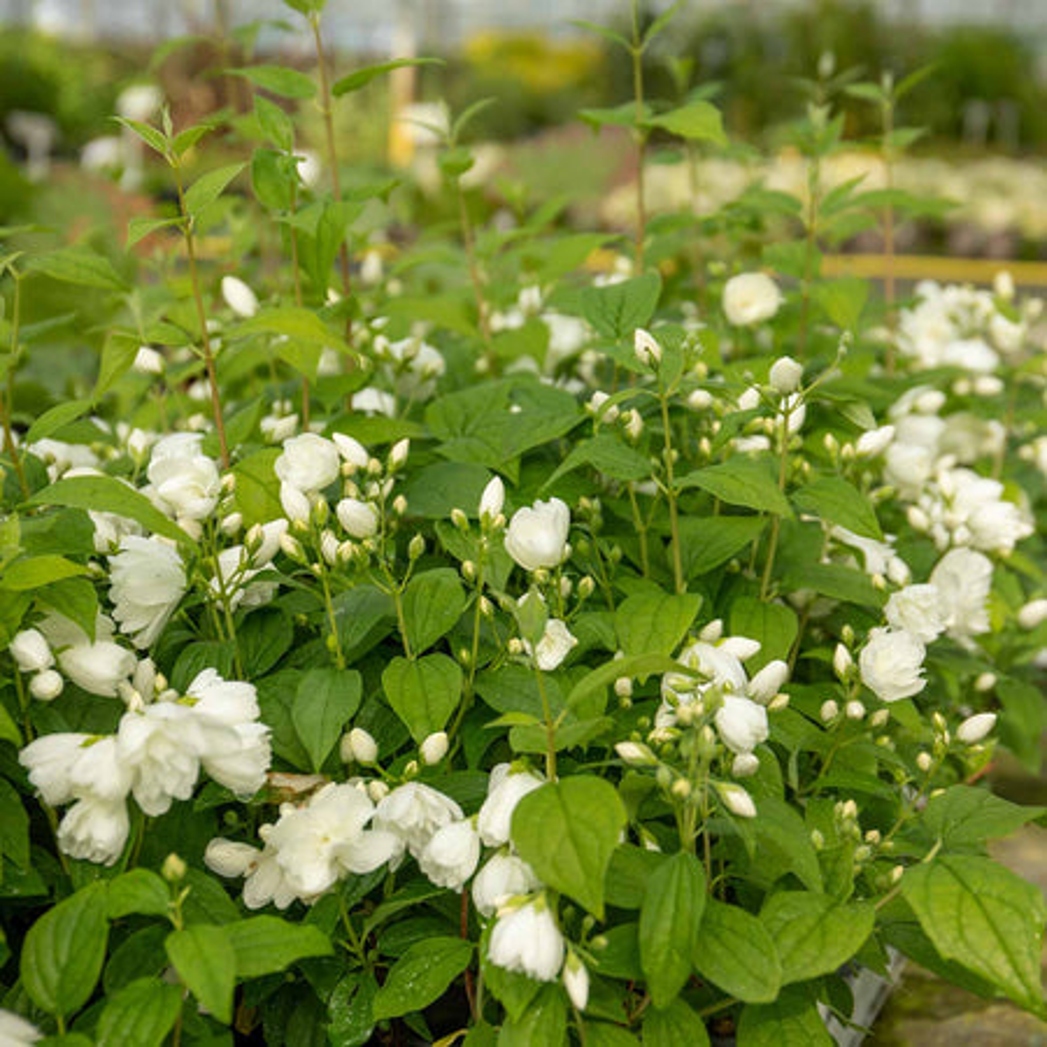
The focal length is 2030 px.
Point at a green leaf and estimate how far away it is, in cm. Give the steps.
Position in the image: (110, 503)
Endpoints: (45, 487), (191, 540)
Span in the image = √((191 − 45)² + (540 − 487)²) = 155 px
Actual span ≈ 5.4 cm
Depth = focal length × actual span ÷ span in the image = 2030 × 5.4 ÷ 155 = 70.7 cm
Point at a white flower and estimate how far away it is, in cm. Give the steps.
Position in the image: (329, 841)
Endpoints: (278, 862), (371, 820)
Span in the image = √((371 − 278)² + (862 − 820)²) = 102 px
Actual span ≈ 3.4 cm
Depth = focal length × actual span ÷ span in the image = 2030 × 3.4 ÷ 102 = 67.7 cm
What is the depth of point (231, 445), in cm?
81.5
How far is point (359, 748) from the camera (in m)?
0.694
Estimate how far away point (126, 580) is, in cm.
72.2
